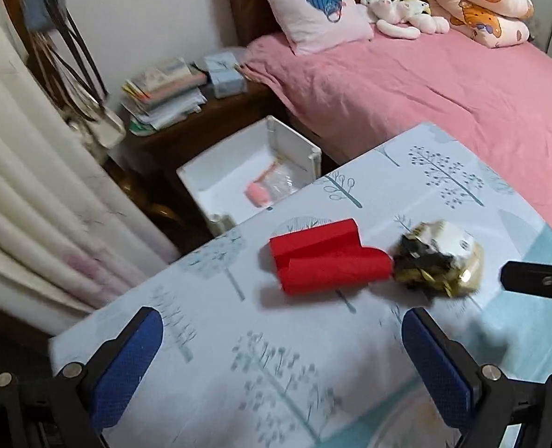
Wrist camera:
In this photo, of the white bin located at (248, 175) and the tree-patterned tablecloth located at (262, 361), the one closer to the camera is the tree-patterned tablecloth.
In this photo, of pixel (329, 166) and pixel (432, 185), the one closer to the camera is pixel (432, 185).
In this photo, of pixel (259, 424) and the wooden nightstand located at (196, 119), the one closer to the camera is pixel (259, 424).
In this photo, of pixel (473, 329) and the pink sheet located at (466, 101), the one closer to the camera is pixel (473, 329).
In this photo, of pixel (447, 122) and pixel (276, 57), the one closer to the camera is pixel (447, 122).
